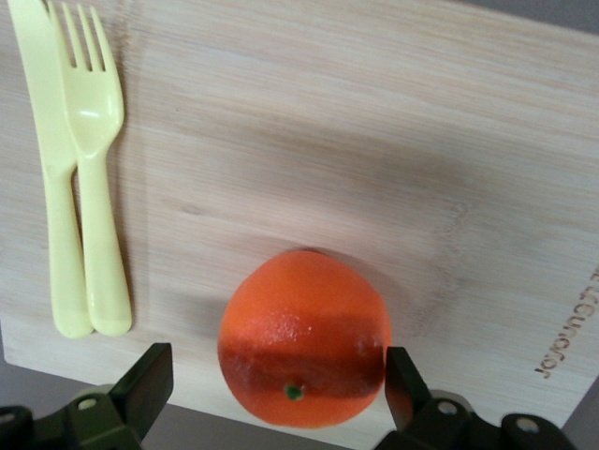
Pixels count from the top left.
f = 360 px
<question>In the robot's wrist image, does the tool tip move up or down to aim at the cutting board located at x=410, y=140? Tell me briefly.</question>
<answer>Up in the wrist-cam view.</answer>
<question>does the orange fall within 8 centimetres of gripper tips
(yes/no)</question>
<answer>Yes</answer>
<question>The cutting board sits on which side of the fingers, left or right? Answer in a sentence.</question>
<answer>I'm going with right.</answer>
